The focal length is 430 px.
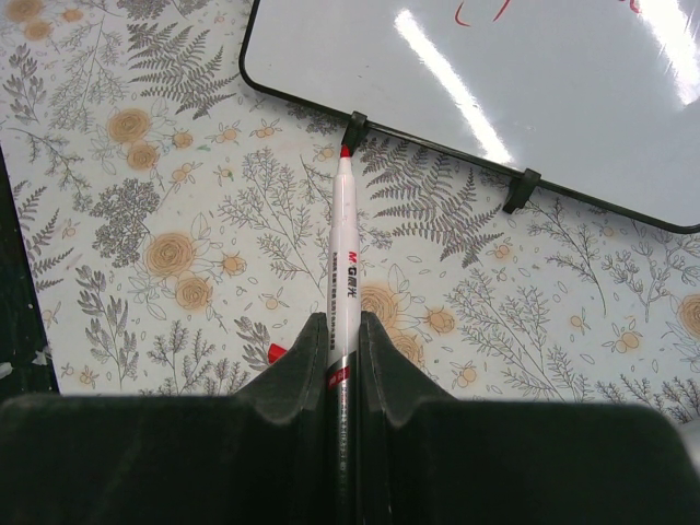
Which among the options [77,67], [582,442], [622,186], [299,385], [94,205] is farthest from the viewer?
[77,67]

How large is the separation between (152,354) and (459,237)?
0.859ft

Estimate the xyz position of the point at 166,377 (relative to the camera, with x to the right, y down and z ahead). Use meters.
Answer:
(-0.137, 0.082, 0.319)

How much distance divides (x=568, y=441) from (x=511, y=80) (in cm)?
36.7

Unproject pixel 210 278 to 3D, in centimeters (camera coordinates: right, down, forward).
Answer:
(-11.3, 0.9, 34.8)

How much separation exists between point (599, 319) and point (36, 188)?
0.491 m

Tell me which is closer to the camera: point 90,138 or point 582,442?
point 582,442

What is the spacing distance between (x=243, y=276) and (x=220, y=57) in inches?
9.64

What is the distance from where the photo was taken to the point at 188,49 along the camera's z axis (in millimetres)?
442

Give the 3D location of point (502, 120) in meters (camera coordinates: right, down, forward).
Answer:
(0.123, -0.119, 0.346)

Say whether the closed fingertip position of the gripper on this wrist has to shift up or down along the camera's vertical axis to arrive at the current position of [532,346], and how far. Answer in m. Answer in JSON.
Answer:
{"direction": "down", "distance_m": 0.041}

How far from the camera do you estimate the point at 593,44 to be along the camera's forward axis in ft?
1.060

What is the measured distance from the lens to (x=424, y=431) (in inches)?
1.35

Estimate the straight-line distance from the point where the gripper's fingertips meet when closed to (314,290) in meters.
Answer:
0.197

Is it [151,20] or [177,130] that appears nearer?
[177,130]

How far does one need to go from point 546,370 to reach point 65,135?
0.470 meters

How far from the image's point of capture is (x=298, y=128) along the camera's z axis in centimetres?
40.4

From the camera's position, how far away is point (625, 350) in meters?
0.326

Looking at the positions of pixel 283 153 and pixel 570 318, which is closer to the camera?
pixel 570 318

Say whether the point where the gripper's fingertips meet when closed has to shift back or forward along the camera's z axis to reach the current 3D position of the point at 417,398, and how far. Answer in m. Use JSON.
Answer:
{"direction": "back", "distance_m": 0.075}

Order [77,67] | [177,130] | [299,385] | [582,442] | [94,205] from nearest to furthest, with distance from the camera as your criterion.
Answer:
[582,442] < [299,385] < [94,205] < [177,130] < [77,67]

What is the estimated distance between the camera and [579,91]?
0.330 meters

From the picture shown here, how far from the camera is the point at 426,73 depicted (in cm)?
35.5

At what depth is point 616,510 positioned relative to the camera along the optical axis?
28 millimetres

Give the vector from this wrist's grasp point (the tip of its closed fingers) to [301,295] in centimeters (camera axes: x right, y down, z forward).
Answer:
(-3.8, 0.4, 19.3)

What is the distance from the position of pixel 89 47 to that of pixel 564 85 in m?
0.462

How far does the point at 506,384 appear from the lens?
0.317 m
